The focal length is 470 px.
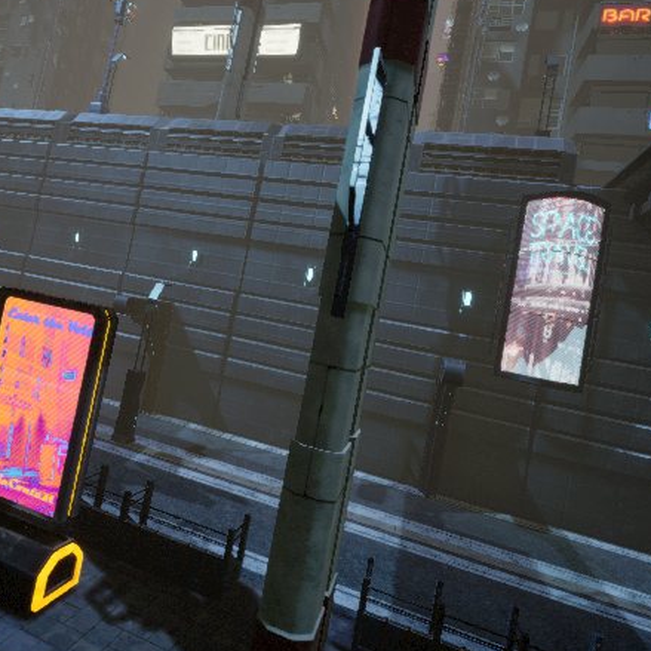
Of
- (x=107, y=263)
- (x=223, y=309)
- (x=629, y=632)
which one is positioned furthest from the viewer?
(x=107, y=263)

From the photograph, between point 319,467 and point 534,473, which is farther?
point 534,473

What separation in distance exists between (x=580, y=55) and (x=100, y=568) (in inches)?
1392

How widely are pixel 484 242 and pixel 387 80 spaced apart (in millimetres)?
12900

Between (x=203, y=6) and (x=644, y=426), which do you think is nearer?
(x=644, y=426)

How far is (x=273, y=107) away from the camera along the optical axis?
33.3m

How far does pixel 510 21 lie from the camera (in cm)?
2887

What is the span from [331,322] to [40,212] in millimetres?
22687

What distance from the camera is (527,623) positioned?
36.3ft

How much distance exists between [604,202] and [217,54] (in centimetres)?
2874

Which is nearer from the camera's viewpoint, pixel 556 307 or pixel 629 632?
pixel 629 632

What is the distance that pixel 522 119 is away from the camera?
30448 millimetres

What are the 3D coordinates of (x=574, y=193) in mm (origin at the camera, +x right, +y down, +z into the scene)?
(8189, -4503, 16678)

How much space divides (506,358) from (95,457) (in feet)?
47.1

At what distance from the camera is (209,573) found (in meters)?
8.99

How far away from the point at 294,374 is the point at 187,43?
94.3 ft

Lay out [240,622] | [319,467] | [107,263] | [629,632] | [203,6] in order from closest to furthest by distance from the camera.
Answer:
[319,467] → [240,622] → [629,632] → [107,263] → [203,6]

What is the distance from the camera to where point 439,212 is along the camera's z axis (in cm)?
1878

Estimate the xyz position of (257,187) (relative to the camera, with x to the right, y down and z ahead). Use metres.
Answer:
(-3.08, -6.15, 20.32)

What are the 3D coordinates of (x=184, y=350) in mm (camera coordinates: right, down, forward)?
(-6346, 1064, 20648)

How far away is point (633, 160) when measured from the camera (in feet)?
50.6

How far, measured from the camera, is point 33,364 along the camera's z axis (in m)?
22.4

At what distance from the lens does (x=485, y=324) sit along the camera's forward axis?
1858cm
